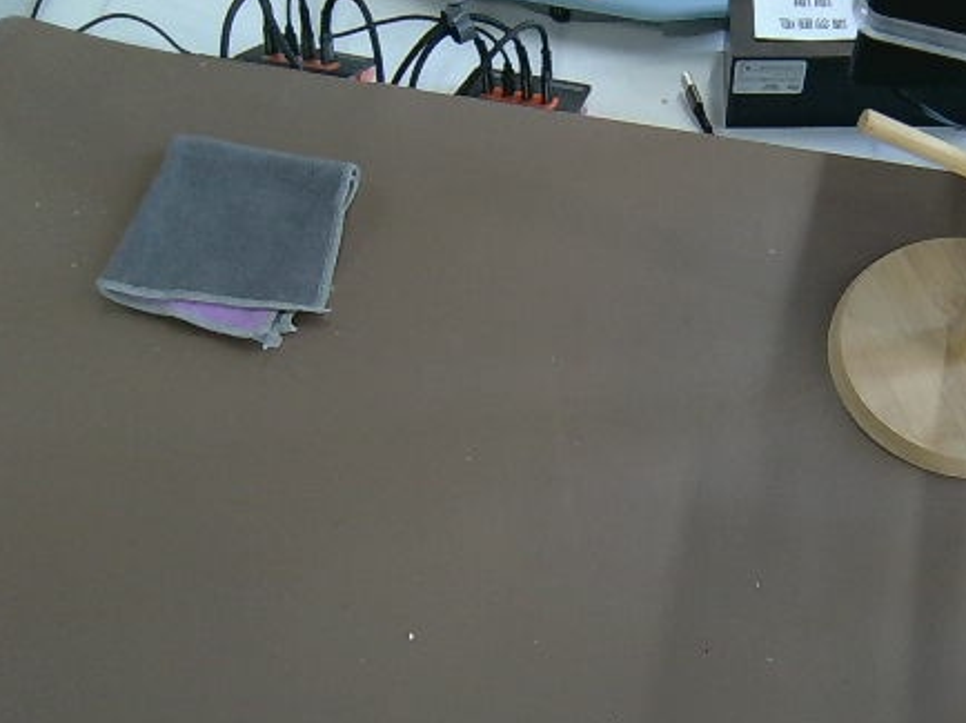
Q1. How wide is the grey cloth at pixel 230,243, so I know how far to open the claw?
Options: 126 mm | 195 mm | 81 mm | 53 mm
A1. 126 mm

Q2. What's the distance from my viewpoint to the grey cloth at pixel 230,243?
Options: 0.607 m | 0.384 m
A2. 0.607 m

